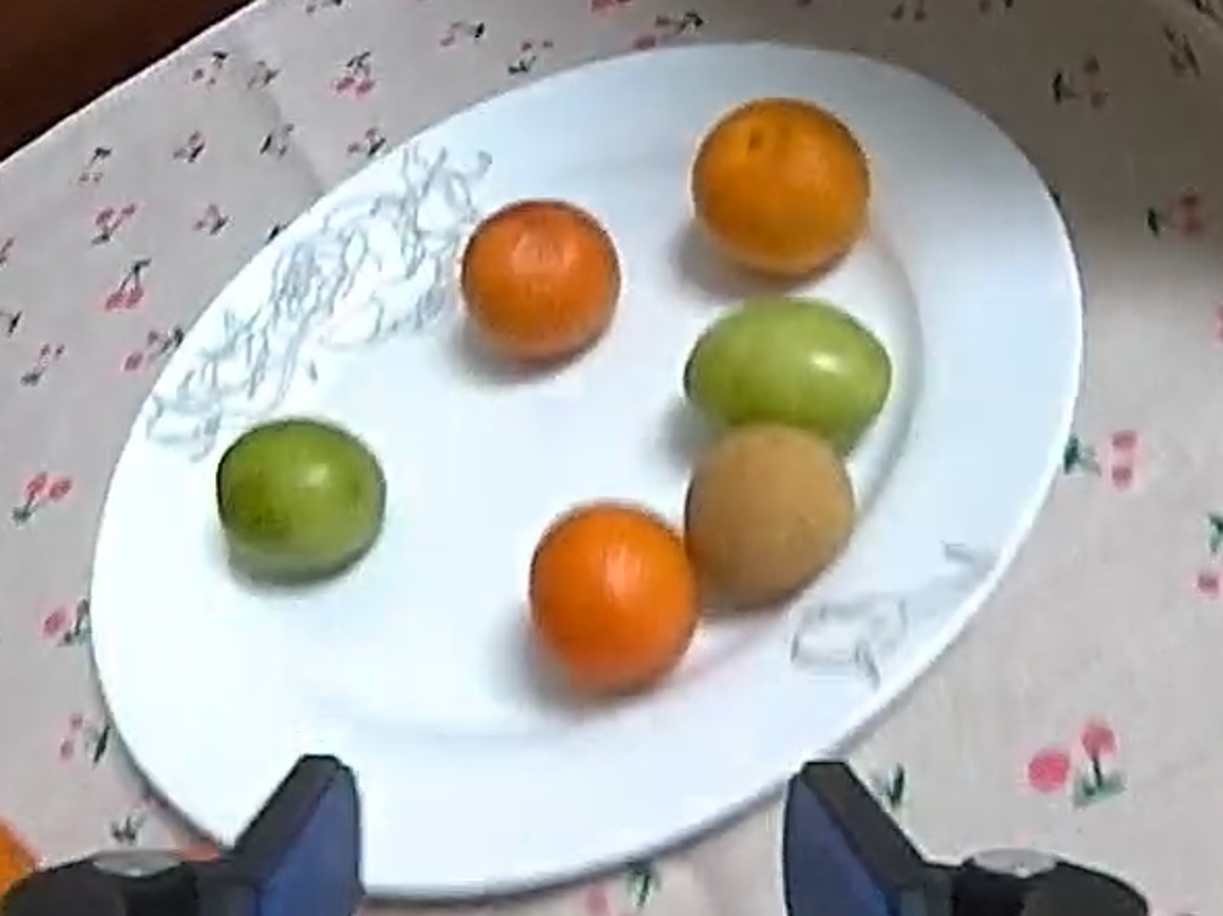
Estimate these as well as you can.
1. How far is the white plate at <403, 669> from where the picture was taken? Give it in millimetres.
277 mm
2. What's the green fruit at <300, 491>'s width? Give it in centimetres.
3.2 cm
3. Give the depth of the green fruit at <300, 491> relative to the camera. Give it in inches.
11.2 in
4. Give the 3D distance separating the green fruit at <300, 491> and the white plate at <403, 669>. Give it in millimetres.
39 mm
